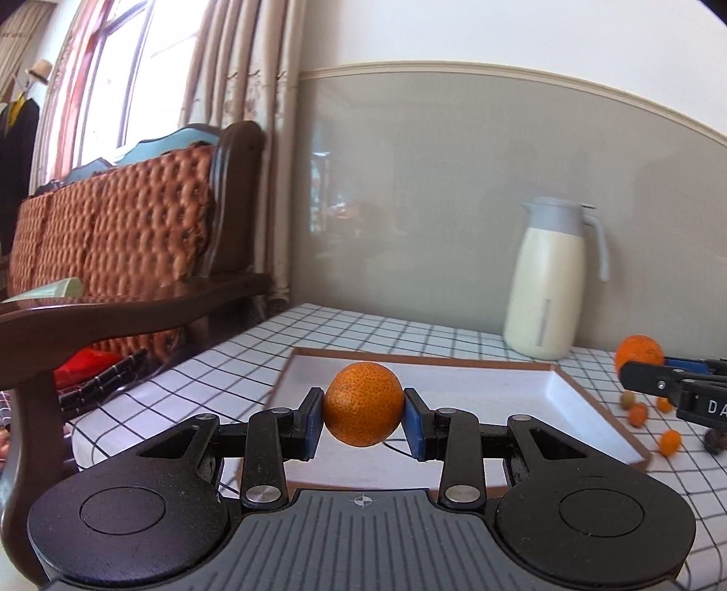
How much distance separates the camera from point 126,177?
0.676 metres

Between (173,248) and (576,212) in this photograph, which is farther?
(173,248)

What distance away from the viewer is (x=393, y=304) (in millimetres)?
724

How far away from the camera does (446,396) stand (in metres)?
0.384

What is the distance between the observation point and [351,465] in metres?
0.262

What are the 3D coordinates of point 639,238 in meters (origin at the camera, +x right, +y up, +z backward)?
(0.573, 0.157, -0.522)

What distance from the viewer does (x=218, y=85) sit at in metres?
0.635

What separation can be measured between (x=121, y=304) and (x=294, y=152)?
0.532 metres

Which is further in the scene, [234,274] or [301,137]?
[301,137]

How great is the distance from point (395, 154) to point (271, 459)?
689mm

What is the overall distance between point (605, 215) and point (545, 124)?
219 millimetres

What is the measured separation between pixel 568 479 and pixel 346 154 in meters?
0.735

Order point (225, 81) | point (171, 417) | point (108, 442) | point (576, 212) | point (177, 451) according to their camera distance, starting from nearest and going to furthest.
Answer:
point (177, 451) < point (108, 442) < point (171, 417) < point (576, 212) < point (225, 81)

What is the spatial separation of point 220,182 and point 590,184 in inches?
28.95

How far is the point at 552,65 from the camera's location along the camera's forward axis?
1.638 ft

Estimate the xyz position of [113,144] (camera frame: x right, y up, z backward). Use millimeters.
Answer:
(-1079, 729, -1035)

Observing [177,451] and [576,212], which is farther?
[576,212]

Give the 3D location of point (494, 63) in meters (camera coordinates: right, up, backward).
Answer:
(0.278, 0.533, -0.542)

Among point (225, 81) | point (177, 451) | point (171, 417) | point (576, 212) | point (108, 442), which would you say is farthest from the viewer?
point (225, 81)

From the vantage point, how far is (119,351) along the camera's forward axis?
64.0 centimetres

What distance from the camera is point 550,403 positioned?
37.1 centimetres

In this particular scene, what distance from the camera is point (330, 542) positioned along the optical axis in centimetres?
4.8

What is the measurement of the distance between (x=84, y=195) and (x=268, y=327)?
0.835 metres
